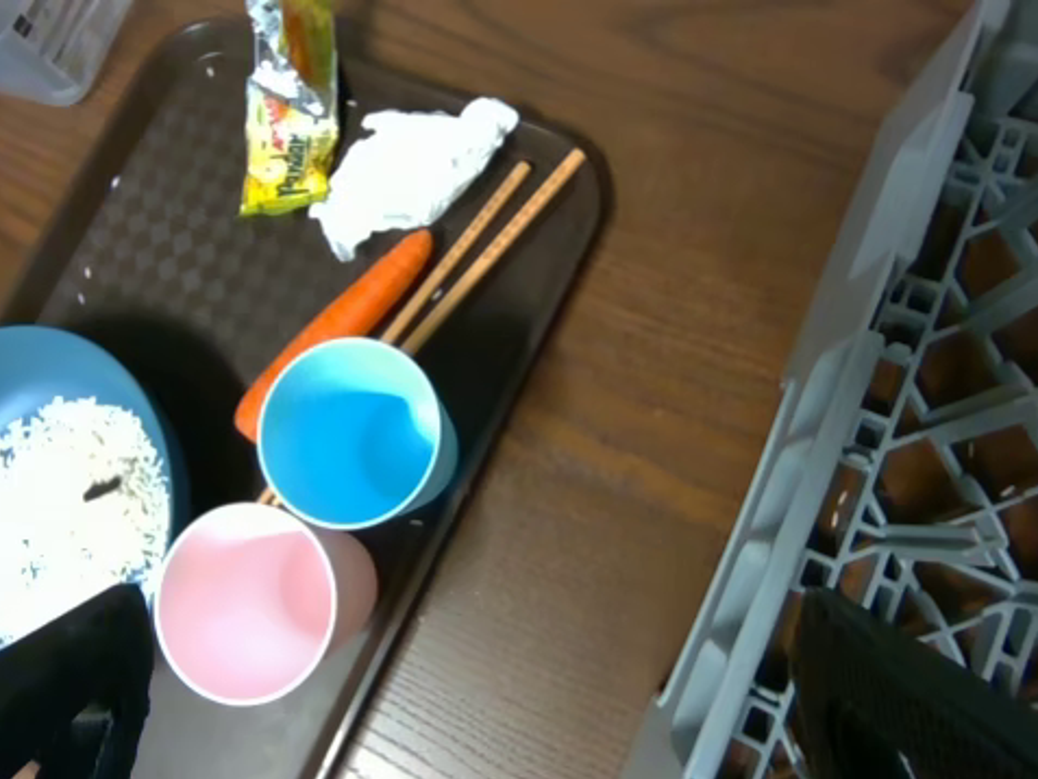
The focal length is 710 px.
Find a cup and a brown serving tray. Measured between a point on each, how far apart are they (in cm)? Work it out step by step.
Cup: pixel (266, 579), depth ≈ 29.4 cm
Brown serving tray: pixel (190, 283), depth ≈ 40.4 cm
Offset in the image plane ≈ 16.0 cm
Depth offset = 40.4 - 29.4 = 11.0 cm
Straight-line distance = √(offset in the image plane² + depth offset²) = √(16.0² + 11.0²) = 19.4 cm
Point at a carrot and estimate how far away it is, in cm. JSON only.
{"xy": [360, 307], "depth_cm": 35.8}
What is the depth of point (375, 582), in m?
0.345
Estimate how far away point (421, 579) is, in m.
0.344
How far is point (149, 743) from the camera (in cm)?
35.6
